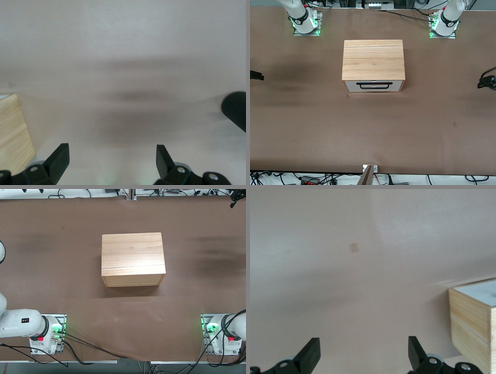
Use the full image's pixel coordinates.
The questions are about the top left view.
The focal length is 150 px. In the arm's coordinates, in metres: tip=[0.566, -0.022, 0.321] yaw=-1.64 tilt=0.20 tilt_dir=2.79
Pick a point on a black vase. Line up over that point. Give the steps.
Black vase: at (235, 109)
Going straight down, the gripper lands at: (125, 81)
Gap right in the picture ≈ 0.318 m
Gap up in the picture ≈ -0.069 m
Picture right, in the arm's axes = (cos(yaw), sin(yaw)) = (cos(-1.64), sin(-1.64)) = (-0.069, -0.998)
Picture up, in the arm's axes = (-sin(yaw), cos(yaw)) = (0.998, -0.069)
Move = gap right × picture right + gap up × picture up = 0.318 × (-0.069, -0.998) + (-0.069) × (0.998, -0.069) = (-0.091, -0.313) m
New position = tip + move = (0.566, -0.022) + (-0.091, -0.313) = (0.475, -0.335) m
Length of the move = √((-0.091)² + (-0.313)²) = 0.326 m
Lined up before moving (within 0.02 m)? 0.326 ≥ 0.02, so no
